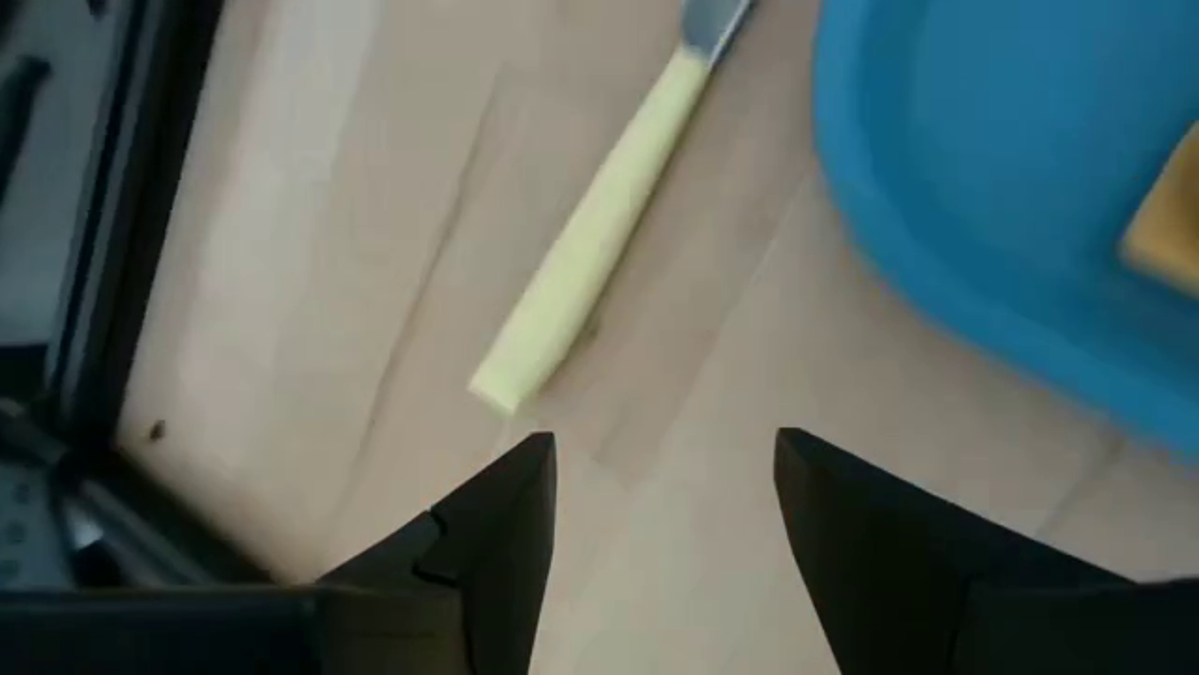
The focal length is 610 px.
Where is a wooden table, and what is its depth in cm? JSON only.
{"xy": [340, 282], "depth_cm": 20.4}
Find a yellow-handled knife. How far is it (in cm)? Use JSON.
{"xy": [583, 246], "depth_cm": 17.1}
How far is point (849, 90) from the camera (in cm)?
12.7
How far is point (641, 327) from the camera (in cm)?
17.2
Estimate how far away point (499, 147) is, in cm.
18.0
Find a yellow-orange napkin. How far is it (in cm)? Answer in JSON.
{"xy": [1166, 216], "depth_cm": 11.7}
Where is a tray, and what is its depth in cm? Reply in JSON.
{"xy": [993, 188], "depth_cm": 13.8}
